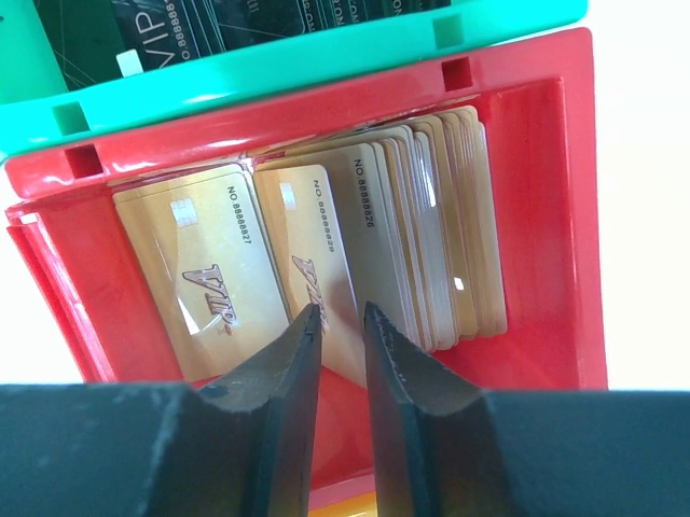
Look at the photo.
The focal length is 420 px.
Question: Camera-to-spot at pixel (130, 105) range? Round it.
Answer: 9 centimetres

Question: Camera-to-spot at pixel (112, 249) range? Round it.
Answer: 16 centimetres

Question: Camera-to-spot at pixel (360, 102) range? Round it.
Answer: 10 centimetres

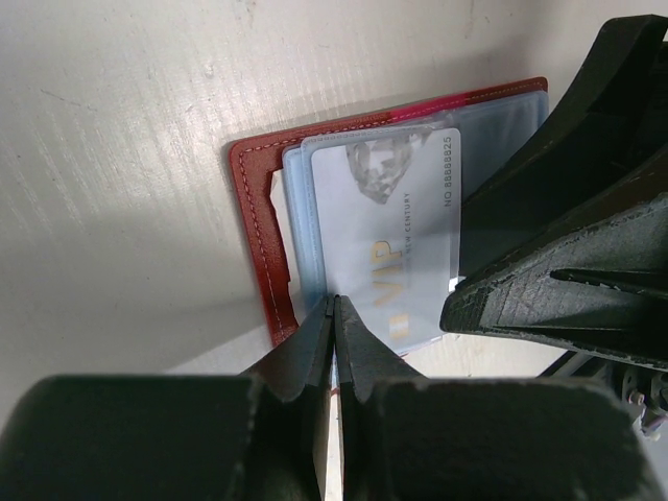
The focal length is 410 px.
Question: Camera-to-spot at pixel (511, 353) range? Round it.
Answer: 24 centimetres

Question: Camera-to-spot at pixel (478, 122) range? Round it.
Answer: 17 centimetres

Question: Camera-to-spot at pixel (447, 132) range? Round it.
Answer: 15 centimetres

